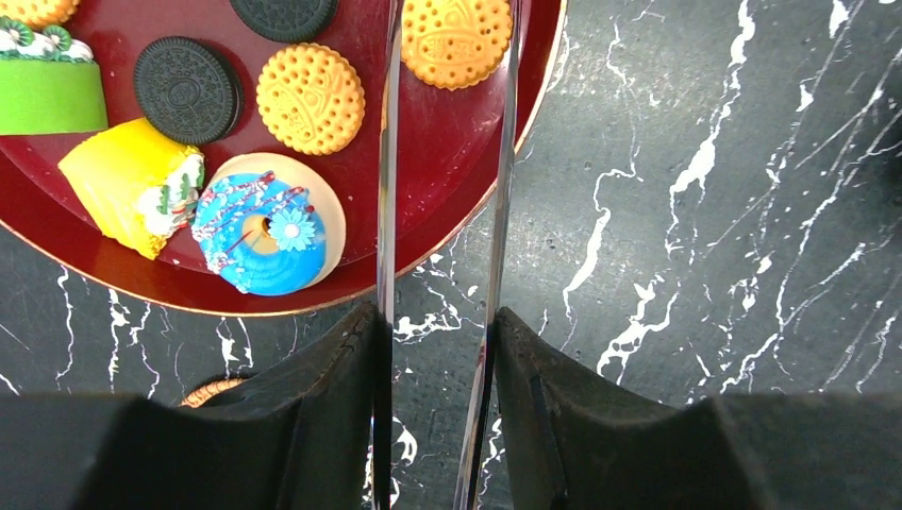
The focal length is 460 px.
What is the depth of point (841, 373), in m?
0.262
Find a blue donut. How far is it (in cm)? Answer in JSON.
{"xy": [259, 236], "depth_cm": 22.1}
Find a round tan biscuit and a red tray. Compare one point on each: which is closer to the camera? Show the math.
Round tan biscuit: pixel (457, 37), depth ≈ 18.8 cm
Red tray: pixel (447, 159), depth ≈ 22.2 cm
Compare the depths: 18.8 < 22.2
Answer: round tan biscuit
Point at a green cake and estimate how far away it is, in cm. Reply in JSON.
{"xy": [48, 90], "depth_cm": 19.0}
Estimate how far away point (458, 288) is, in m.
0.252
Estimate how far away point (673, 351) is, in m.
0.261
